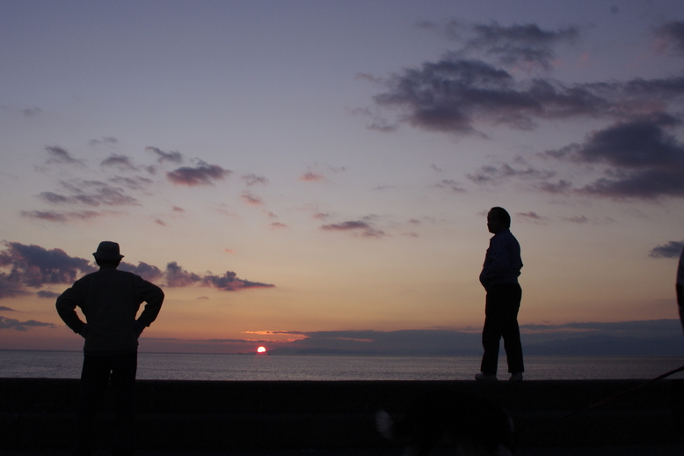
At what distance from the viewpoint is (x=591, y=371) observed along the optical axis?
239ft

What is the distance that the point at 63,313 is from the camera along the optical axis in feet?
17.4

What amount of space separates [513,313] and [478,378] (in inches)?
33.8

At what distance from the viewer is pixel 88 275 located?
5.40 m

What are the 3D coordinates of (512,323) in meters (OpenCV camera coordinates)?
(1.83, 1.03, 6.69)

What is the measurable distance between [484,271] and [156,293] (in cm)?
351

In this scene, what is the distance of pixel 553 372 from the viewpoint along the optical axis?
68583 millimetres

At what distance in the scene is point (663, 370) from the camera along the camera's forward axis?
269 ft

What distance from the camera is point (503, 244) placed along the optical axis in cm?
663

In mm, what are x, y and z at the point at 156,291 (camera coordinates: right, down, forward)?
(-1719, 590, 5510)

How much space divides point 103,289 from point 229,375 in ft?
185

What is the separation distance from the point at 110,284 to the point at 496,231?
4.08 metres

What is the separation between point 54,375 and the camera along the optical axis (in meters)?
47.2

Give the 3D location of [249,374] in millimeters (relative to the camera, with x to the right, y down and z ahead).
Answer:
(-10022, 15789, 65113)

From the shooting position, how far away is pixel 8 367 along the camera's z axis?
61.7 m

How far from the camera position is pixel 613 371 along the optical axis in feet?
246
